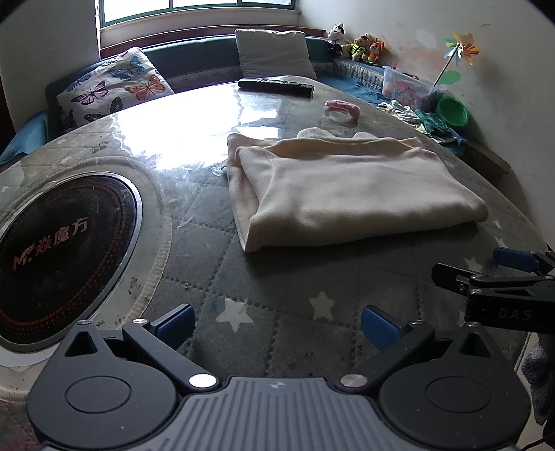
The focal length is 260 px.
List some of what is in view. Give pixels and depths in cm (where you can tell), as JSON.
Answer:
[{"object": "pink hair tie", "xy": [343, 107]}, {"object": "round quilted table", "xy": [277, 312], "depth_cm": 16.1}, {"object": "cream garment", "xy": [350, 187], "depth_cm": 22.5}, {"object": "round black cooktop", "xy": [58, 250], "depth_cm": 18.3}, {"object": "black remote", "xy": [275, 85], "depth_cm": 49.5}]

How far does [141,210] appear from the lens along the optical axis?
0.22 m

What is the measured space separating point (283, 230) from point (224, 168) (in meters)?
0.13

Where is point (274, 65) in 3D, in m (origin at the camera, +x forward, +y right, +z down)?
(1.630, -0.026, -1.173)

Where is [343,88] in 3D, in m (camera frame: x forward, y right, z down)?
(1.656, 0.471, -1.003)

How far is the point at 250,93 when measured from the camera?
1.572 ft

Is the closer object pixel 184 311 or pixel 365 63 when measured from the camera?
pixel 184 311

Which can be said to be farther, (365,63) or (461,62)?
(365,63)

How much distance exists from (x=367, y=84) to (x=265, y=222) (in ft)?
6.76

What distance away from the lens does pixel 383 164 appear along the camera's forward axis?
0.878ft

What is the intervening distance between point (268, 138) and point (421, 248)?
230 mm

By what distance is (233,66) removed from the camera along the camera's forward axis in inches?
63.31

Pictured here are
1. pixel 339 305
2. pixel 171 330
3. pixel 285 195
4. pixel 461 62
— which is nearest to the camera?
pixel 171 330

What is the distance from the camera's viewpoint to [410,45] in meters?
1.44

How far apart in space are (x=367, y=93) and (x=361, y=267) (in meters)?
1.80

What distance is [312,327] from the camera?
155 mm

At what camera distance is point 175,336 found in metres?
0.11

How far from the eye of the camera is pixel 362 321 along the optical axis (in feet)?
0.43
